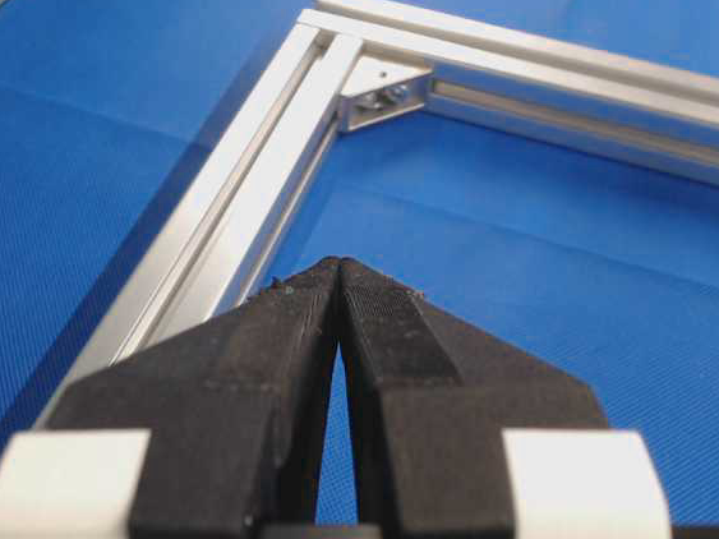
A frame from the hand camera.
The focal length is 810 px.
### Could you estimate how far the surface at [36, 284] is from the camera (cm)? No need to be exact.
25

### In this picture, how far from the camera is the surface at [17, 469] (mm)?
69

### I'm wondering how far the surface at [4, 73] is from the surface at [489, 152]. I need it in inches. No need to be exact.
8

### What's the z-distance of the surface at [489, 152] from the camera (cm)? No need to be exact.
31

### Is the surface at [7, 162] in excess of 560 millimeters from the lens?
no

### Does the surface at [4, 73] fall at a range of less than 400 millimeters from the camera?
yes

